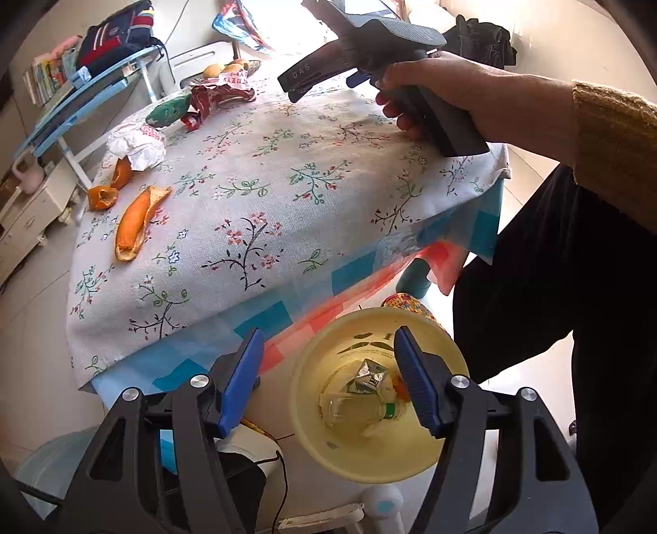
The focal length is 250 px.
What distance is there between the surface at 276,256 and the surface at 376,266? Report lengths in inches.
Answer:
6.3 inches
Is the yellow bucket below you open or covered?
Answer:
Open at the top
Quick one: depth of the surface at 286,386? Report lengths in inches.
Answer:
19.0 inches
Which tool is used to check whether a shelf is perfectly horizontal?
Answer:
A spirit level
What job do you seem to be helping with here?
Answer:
Rubbish and peels are being cleared off a table into a bin.
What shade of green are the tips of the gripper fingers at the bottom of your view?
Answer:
Blue
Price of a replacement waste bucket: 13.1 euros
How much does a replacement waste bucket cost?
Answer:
A replacement waste bucket costs 13.1 euros.
